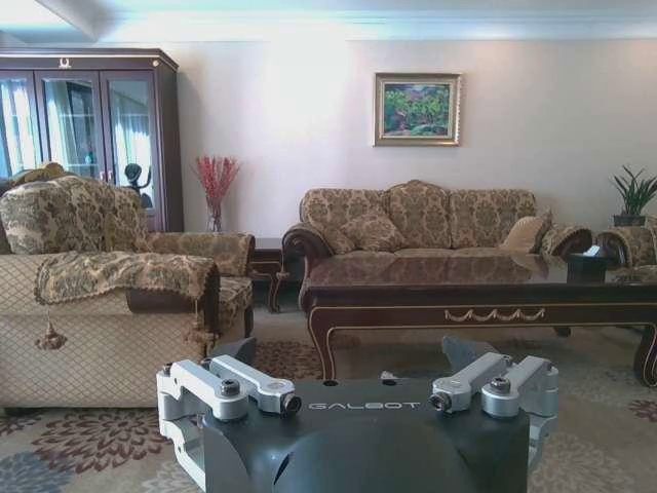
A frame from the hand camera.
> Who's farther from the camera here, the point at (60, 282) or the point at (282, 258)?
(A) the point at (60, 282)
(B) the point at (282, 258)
(B) the point at (282, 258)
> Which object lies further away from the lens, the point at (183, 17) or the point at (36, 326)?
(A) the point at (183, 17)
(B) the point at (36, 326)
(A) the point at (183, 17)
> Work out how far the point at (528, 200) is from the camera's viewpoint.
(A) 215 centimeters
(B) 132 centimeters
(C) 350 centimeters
(C) 350 centimeters
